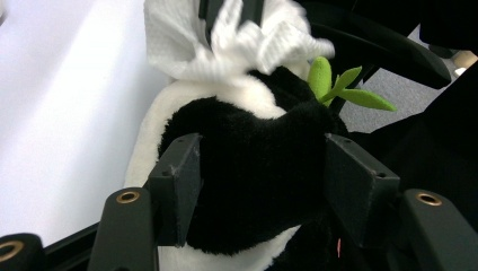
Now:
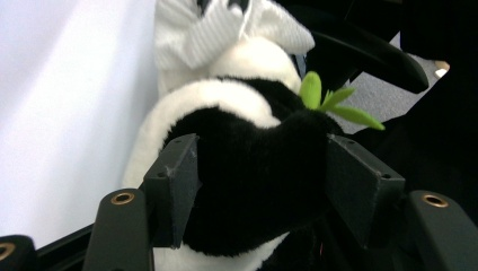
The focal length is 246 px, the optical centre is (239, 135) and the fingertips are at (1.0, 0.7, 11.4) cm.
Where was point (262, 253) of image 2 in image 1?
[270, 250]
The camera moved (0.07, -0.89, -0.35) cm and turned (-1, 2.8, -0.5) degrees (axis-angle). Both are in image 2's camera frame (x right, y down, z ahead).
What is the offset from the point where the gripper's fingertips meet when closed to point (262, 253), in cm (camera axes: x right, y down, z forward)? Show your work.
Match in image 1: (270, 250)
Lens distortion: small
Without the rotation = (270, 250) rotated by (1, -2.8, 0.5) degrees = (257, 244)
Parallax in y = 244 − 253 = -9 px, too small to triangulate
Depth ≈ 13.8 cm
Right of the camera = (x − centre x) × depth / focal length = (262 − 239) × 13.8 / 246 = 1.3 cm
Down from the camera = (y − centre y) × depth / focal length = (253 − 135) × 13.8 / 246 = 6.6 cm
Offset = (right, down, depth) − fingertips = (1.3, 6.6, 13.8) − (1.0, 0.7, 11.4) = (0.3, 5.9, 2.4) cm
Would the fingertips close on that exact spot? no
